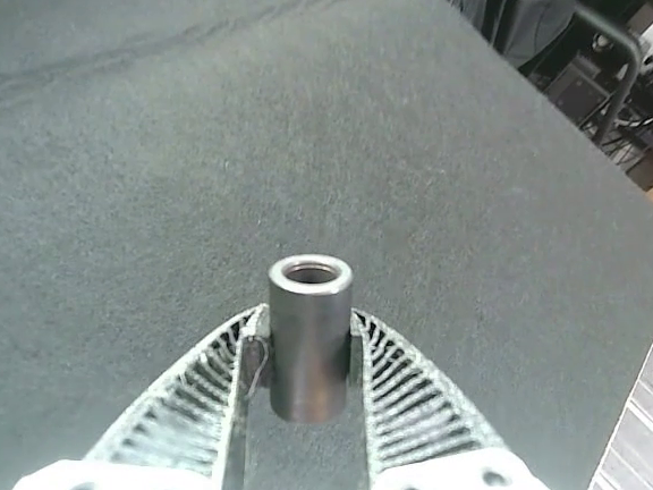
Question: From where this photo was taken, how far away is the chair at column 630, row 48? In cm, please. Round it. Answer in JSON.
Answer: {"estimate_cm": 78}

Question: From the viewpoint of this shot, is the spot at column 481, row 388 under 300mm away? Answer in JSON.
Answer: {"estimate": true}

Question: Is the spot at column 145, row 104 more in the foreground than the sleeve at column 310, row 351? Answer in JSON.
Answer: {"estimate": false}

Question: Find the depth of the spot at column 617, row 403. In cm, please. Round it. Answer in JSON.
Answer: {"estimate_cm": 26}

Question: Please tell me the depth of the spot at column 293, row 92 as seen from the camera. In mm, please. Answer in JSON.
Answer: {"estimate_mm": 287}

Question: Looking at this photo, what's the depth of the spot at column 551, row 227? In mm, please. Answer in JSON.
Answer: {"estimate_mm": 313}

